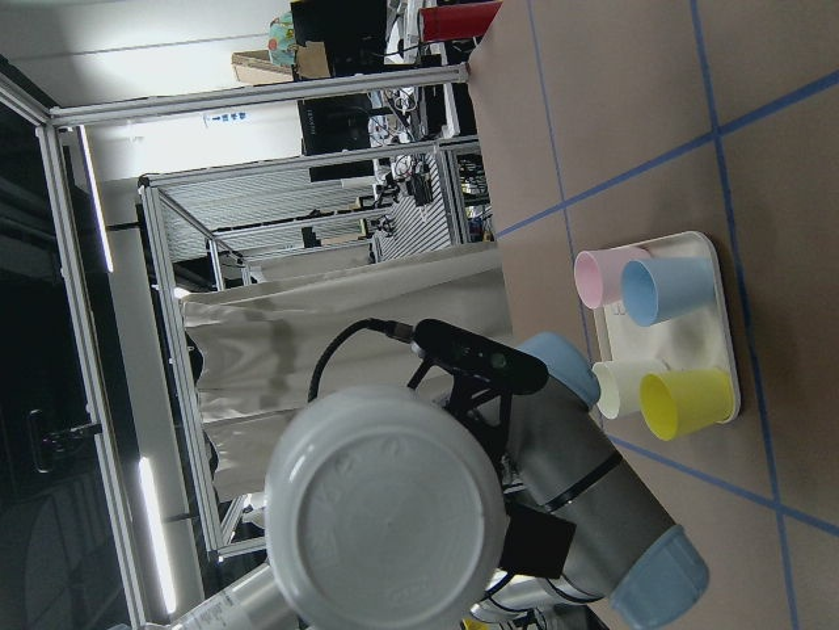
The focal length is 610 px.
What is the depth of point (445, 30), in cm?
125.8
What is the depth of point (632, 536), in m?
0.42
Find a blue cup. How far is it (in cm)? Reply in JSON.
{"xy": [662, 289], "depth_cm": 64.0}
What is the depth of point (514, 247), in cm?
130.2
